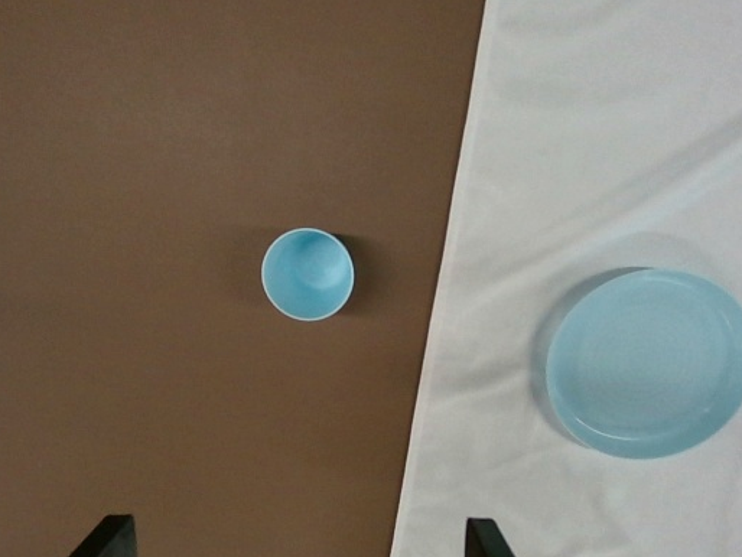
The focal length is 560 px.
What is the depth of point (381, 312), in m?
0.539
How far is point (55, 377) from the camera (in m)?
0.591
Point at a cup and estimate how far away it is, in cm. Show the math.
Position in the image: (309, 274)
Opposite edges: (308, 228), (308, 321)
Size in the image = 321 − 228 = 93 px
True size ≈ 8.5 cm
Distance = focal length × true size ÷ size in the image = 560 × 8.5 ÷ 93 = 51.2 cm
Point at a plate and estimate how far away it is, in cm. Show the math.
Position in the image: (648, 361)
Opposite edges: (651, 269), (651, 458)
Size in the image = 458 − 269 = 189 px
True size ≈ 18.4 cm
Distance = focal length × true size ÷ size in the image = 560 × 18.4 ÷ 189 = 54.5 cm
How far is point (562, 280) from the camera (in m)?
0.512
